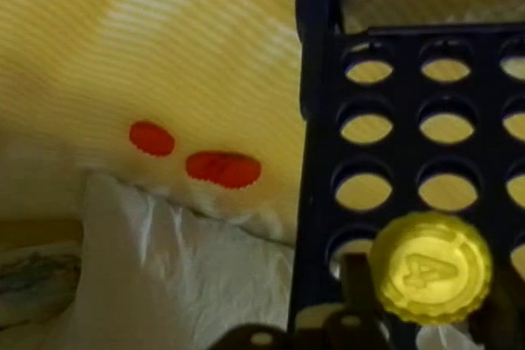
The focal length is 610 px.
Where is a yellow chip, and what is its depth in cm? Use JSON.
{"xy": [431, 256], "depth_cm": 15.7}
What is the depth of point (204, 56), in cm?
35.8
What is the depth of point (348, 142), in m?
0.26
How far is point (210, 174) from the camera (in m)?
0.46
